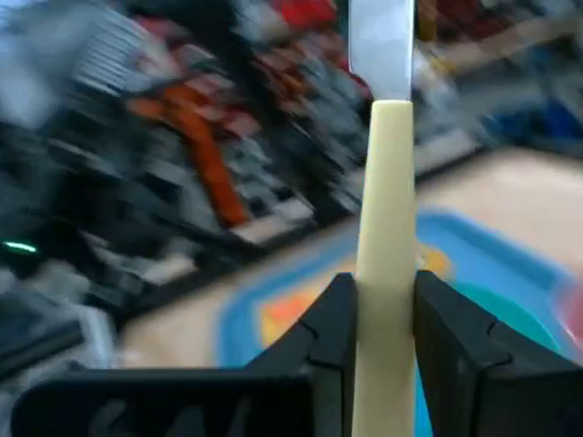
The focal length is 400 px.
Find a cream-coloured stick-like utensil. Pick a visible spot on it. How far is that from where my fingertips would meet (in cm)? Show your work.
Where the fingertips would meet: pixel (379, 288), depth: about 10.9 cm
Cream-coloured stick-like utensil: pixel (390, 210), depth: about 10.6 cm
Ahead = object depth - fingertip depth = 10.6 - 10.9 = -0.3 cm
Right of the fingertips: about 0.3 cm
Down from the fingertips: about -2.1 cm
Distance = sqrt(ahead^2 + right^2 + down^2) = sqrt((-0.3)^2 + 0.3^2 + (-2.1)^2) = 2.1 cm
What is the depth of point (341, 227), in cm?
67.0
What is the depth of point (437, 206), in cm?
64.1
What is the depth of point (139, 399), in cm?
3.6
